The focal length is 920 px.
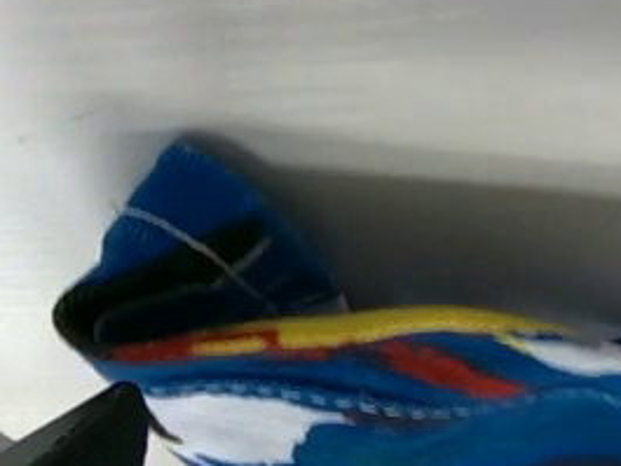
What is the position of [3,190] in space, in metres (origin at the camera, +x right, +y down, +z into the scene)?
(-0.054, -0.007, 0.171)

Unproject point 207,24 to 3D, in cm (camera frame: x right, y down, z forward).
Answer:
(-1.4, -2.8, 12.9)

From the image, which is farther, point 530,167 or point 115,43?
point 530,167

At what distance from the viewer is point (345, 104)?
0.472ft

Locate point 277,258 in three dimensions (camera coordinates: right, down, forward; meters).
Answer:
(-0.005, 0.005, 0.164)

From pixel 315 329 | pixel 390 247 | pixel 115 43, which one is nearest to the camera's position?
pixel 115 43

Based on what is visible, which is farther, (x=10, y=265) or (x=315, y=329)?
(x=10, y=265)

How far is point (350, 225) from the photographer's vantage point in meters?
0.179

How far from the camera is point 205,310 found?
0.162 metres

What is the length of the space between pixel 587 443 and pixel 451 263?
0.152 feet

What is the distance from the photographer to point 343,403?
0.547 ft

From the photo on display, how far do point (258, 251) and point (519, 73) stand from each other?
2.12 inches

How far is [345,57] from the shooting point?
13.3 cm

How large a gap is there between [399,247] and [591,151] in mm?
48

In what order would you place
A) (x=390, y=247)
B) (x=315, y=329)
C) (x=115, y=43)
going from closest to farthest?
(x=115, y=43)
(x=315, y=329)
(x=390, y=247)

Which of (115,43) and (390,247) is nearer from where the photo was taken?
(115,43)

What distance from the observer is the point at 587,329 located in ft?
0.735

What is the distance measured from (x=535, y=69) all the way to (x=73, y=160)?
0.078 metres

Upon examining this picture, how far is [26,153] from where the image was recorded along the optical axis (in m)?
0.160

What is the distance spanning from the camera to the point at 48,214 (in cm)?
17.9

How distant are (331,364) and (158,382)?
0.030m

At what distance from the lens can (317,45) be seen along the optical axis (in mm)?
131
